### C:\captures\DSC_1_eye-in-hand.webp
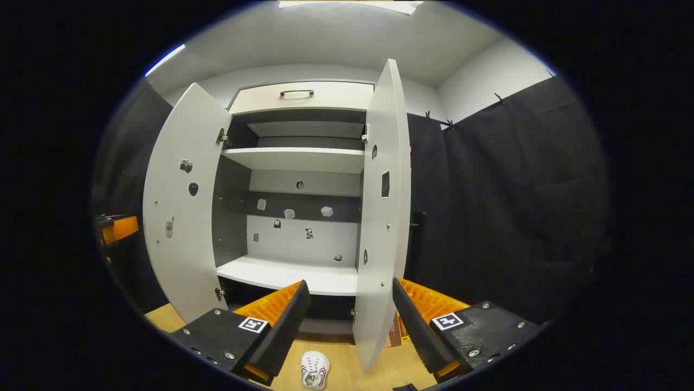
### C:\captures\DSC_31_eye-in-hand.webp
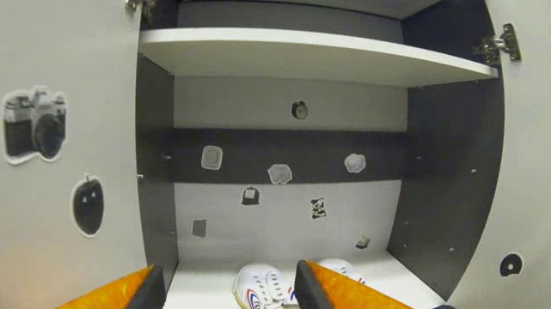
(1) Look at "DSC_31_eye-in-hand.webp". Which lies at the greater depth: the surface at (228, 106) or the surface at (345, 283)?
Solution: The surface at (228, 106) is deeper.
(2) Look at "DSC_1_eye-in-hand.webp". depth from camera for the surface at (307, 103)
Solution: Looks like 53.2 centimetres.
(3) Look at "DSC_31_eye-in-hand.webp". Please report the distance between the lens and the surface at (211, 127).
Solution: Roughly 39.0 centimetres from the viewpoint.
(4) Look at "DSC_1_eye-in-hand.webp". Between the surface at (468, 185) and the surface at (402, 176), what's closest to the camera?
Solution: It's the surface at (402, 176).
